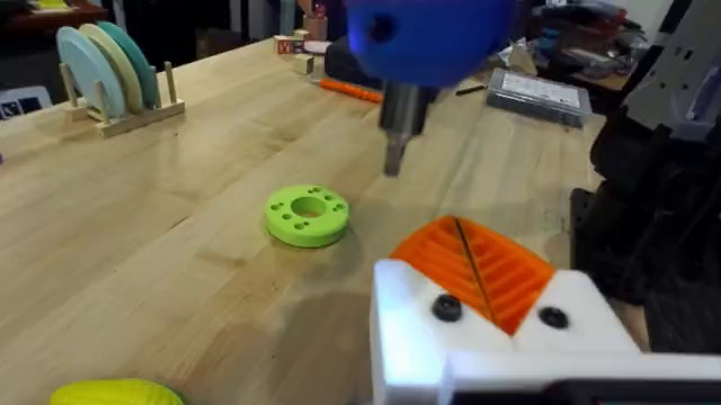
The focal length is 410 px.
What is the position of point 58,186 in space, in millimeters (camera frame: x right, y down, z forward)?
(-317, -22, 434)

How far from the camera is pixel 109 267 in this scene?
1.168ft

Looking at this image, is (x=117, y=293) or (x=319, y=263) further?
(x=319, y=263)

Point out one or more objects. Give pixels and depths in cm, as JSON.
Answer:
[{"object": "thin orange stick", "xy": [350, 91], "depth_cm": 75.1}, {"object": "plate rack", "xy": [140, 120], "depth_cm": 55.3}]

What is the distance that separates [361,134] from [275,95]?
0.188 meters

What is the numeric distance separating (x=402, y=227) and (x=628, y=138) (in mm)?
233

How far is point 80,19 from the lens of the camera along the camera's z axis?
1329 mm

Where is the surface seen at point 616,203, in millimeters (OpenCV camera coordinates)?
(261, -4, 412)

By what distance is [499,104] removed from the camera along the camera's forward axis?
2.751 feet

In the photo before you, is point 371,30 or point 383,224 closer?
point 371,30

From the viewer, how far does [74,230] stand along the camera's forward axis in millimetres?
385

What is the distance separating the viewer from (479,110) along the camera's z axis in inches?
30.94

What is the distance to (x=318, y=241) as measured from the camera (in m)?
0.404

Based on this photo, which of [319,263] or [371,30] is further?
[319,263]

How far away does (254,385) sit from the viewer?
0.289 meters

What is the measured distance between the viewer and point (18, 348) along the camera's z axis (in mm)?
286

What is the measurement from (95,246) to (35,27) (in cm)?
127.0

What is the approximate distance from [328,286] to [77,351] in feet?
0.634
